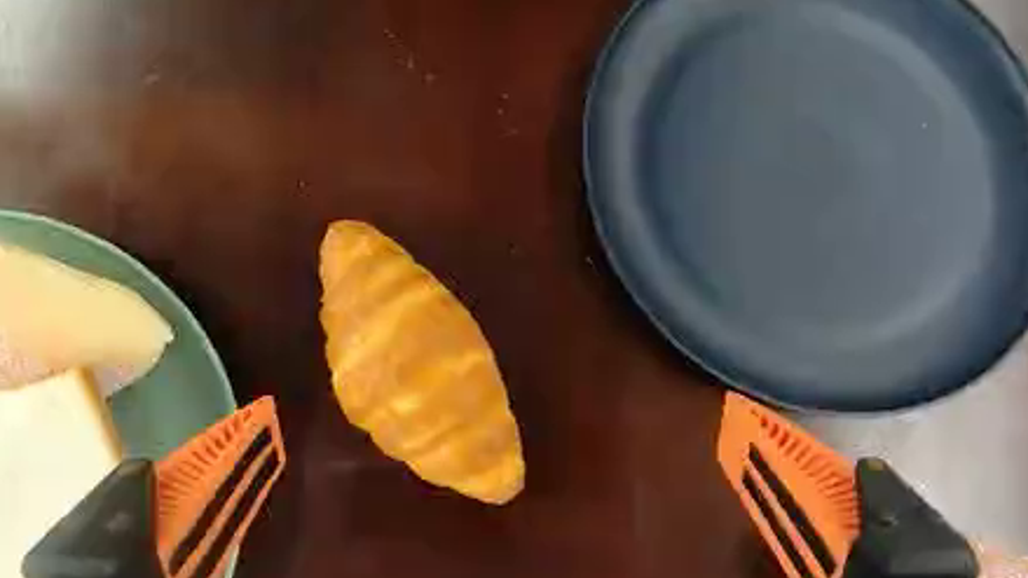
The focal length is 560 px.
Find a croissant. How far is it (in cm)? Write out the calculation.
Position in the image: (417, 380)
Endpoints: (321, 278), (523, 480)
Size in pixels = sqrt((523 - 321)**2 + (480 - 278)**2) = 286 px
Real size ~ 12.4 cm
Depth = focal length * real size / size in pixels = 560 * 12.4 / 286 = 24.3 cm
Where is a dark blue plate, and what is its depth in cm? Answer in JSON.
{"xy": [818, 150], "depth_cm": 29.7}
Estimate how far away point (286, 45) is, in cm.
29.0
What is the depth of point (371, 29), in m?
0.294
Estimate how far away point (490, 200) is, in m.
0.285
